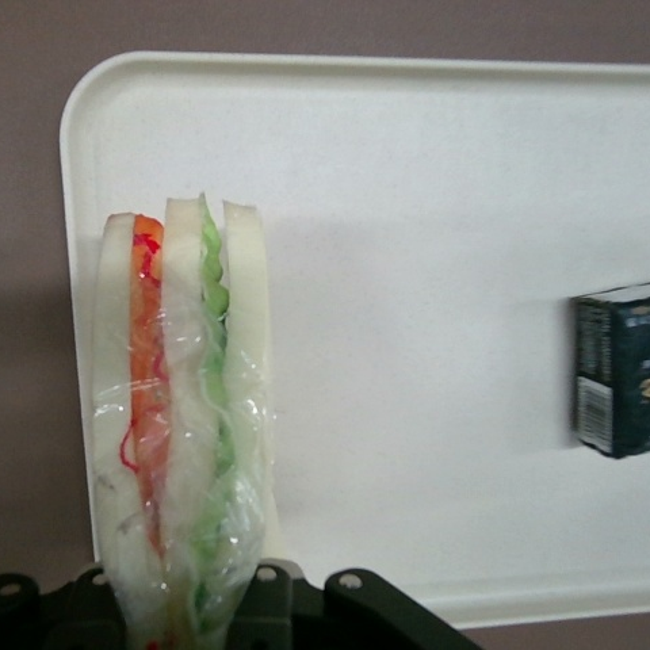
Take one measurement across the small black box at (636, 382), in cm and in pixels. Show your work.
Real size ≈ 7.5 cm
Edge pixels: (636, 286), (636, 454)
Size in pixels = 454 − 286 = 168 px
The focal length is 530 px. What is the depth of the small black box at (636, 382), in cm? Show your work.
Depth = focal length × real size / size in pixels = 530 × 7.5 / 168 = 23.7 cm
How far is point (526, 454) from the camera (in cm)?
26.0
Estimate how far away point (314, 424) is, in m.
0.245
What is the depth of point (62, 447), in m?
0.237
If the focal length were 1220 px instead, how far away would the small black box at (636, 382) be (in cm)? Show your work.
Depth = focal length × real size / size in pixels = 1220 × 7.5 / 168 = 54.5 cm
